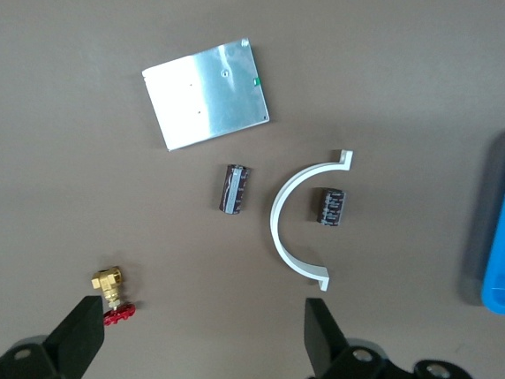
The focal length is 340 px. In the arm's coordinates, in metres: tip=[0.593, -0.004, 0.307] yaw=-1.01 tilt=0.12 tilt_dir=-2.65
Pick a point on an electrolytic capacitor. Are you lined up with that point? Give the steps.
Electrolytic capacitor: at (237, 173)
Where the gripper would land: (219, 185)
Error right in the picture ≈ 0.024 m
Error up in the picture ≈ 0.021 m
Picture right, in the arm's axes = (cos(yaw), sin(yaw)) = (cos(-1.01), sin(-1.01)) = (0.532, -0.847)
Picture up, in the arm's axes = (-sin(yaw), cos(yaw)) = (0.847, 0.532)
Move = error right × picture right + error up × picture up = 0.024 × (0.532, -0.847) + 0.021 × (0.847, 0.532) = (0.031, -0.009) m
Target = tip + move = (0.593, -0.004) + (0.031, -0.009) = (0.624, -0.013) m
Length of the move = √(0.031² + (-0.009)²) = 0.032 m
Lined up (within 0.02 m)? 0.032 ≥ 0.02, so no
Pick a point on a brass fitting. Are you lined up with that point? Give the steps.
Brass fitting: at (108, 280)
Where the gripper would land: (219, 185)
Error right in the picture ≈ -0.162 m
Error up in the picture ≈ -0.131 m
Picture right, in the arm's axes = (cos(yaw), sin(yaw)) = (cos(-1.01), sin(-1.01)) = (0.532, -0.847)
Picture up, in the arm's axes = (-sin(yaw), cos(yaw)) = (0.847, 0.532)
Move = error right × picture right + error up × picture up = -0.162 × (0.532, -0.847) + (-0.131) × (0.847, 0.532) = (-0.197, 0.068) m
Target = tip + move = (0.593, -0.004) + (-0.197, 0.068) = (0.396, 0.064) m
Length of the move = √((-0.197)² + 0.068²) = 0.208 m
Lined up (within 0.02 m)? 0.208 ≥ 0.02, so no
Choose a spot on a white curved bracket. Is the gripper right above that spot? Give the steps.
White curved bracket: at (313, 271)
Where the gripper would land: (219, 185)
Error right in the picture ≈ 0.131 m
Error up in the picture ≈ -0.124 m
Picture right, in the arm's axes = (cos(yaw), sin(yaw)) = (cos(-1.01), sin(-1.01)) = (0.532, -0.847)
Picture up, in the arm's axes = (-sin(yaw), cos(yaw)) = (0.847, 0.532)
Move = error right × picture right + error up × picture up = 0.131 × (0.532, -0.847) + (-0.124) × (0.847, 0.532) = (-0.035, -0.177) m
Target = tip + move = (0.593, -0.004) + (-0.035, -0.177) = (0.558, -0.181) m
Length of the move = √((-0.035)² + (-0.177)²) = 0.180 m
Lined up (within 0.02 m)? 0.180 ≥ 0.02, so no
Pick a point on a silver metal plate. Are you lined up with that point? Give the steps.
Silver metal plate: at (206, 94)
Where the gripper would land: (219, 185)
Error right in the picture ≈ -0.012 m
Error up in the picture ≈ 0.121 m
Picture right, in the arm's axes = (cos(yaw), sin(yaw)) = (cos(-1.01), sin(-1.01)) = (0.532, -0.847)
Picture up, in the arm's axes = (-sin(yaw), cos(yaw)) = (0.847, 0.532)
Move = error right × picture right + error up × picture up = -0.012 × (0.532, -0.847) + 0.121 × (0.847, 0.532) = (0.096, 0.075) m
Target = tip + move = (0.593, -0.004) + (0.096, 0.075) = (0.689, 0.071) m
Length of the move = √(0.096² + 0.075²) = 0.122 m
Lined up (within 0.02 m)? 0.122 ≥ 0.02, so no
